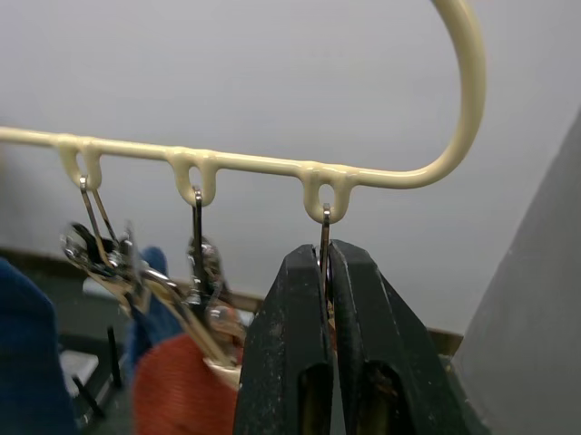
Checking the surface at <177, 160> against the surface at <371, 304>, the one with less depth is the surface at <371, 304>.
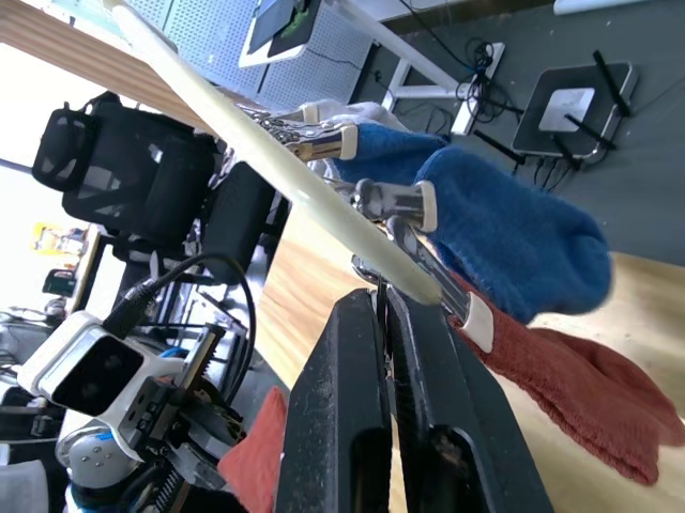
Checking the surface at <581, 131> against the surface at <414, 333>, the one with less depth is the surface at <414, 333>.
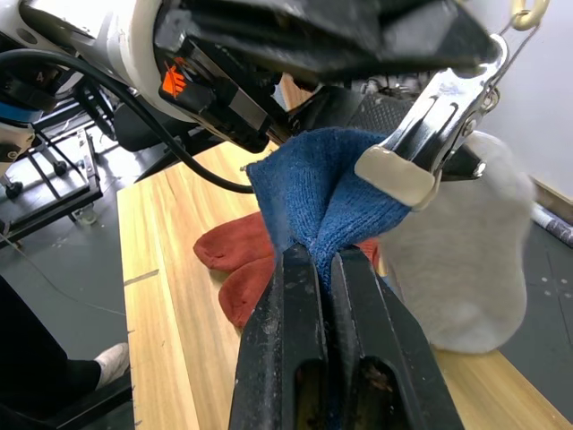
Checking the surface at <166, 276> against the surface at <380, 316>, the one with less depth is the surface at <380, 316>.
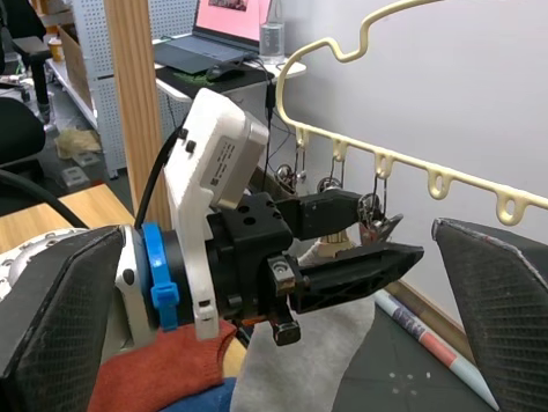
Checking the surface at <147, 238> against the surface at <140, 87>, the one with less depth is the surface at <147, 238>.
